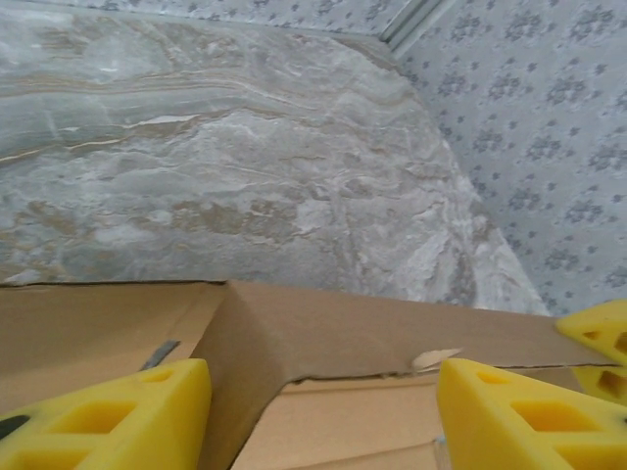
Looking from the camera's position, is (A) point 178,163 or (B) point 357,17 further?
(B) point 357,17

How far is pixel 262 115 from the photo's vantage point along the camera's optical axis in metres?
0.400

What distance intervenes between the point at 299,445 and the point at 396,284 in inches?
7.71

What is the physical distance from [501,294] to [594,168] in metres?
0.234

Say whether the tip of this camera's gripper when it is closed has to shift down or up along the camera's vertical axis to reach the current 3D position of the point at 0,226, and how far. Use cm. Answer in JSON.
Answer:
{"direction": "up", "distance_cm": 4.0}

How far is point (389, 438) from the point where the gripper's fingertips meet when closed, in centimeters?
27.5

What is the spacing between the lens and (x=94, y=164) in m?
0.276

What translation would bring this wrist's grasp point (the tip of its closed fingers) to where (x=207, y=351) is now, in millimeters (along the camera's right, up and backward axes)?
(-32, 3, -13)

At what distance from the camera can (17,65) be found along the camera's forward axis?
27.3cm

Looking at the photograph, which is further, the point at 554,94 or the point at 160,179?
the point at 554,94

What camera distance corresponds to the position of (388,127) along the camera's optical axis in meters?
0.537

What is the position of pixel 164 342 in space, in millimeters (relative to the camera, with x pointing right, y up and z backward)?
(-103, -71, -255)

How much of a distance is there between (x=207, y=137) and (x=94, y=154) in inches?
3.81

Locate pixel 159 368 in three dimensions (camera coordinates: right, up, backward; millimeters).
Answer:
(-34, -29, -82)

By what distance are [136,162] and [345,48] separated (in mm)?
383

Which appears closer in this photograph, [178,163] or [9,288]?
[9,288]

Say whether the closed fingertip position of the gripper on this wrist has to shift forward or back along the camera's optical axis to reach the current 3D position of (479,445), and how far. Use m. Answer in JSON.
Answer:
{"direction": "back", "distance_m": 0.023}

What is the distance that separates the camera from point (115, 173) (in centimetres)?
28.2

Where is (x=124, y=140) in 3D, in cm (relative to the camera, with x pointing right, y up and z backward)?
(-15.1, 7.4, -29.8)

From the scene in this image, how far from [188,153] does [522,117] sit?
524 mm

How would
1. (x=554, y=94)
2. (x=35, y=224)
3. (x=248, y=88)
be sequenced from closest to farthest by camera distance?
(x=35, y=224) < (x=248, y=88) < (x=554, y=94)

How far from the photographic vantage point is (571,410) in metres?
0.066

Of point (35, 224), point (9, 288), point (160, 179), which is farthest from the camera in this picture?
point (160, 179)

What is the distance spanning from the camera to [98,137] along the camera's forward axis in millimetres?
286

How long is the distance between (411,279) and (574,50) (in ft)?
1.350

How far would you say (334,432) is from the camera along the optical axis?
0.297 metres

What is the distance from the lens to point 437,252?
0.484 m
